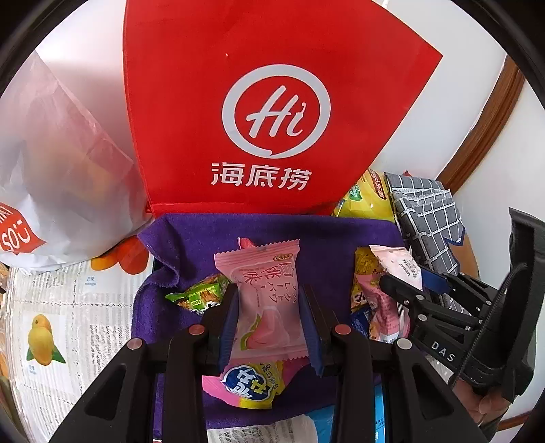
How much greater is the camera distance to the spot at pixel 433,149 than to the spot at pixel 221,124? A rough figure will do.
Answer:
roughly 22 cm
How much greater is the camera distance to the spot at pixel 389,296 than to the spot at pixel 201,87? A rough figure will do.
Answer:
roughly 7 cm
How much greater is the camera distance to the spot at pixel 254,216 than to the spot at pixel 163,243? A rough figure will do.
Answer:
roughly 4 cm
